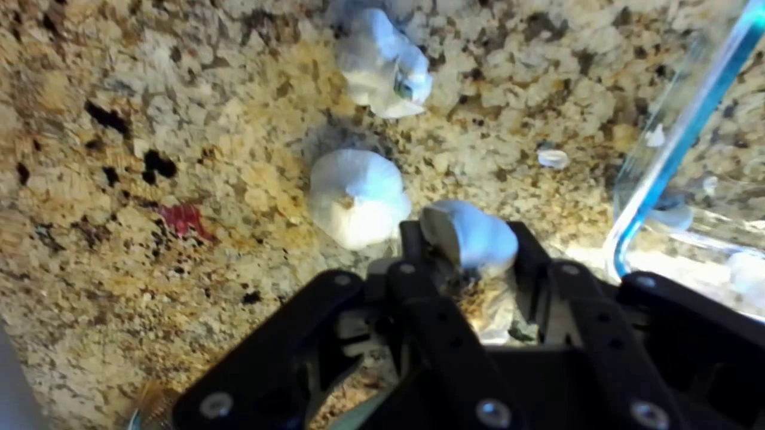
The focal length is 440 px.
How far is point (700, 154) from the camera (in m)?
0.247
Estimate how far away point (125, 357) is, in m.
0.394
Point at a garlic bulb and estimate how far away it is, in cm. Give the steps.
Location: (360, 205)
Opposite edges: (340, 150), (372, 243)
Apparent size = √((372 − 340)² + (243 − 150)²) = 98 px
True size ≈ 5.8 cm
Distance = focal length × true size ÷ apparent size = 440 × 5.8 ÷ 98 = 26.0 cm
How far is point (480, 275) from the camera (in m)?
0.142
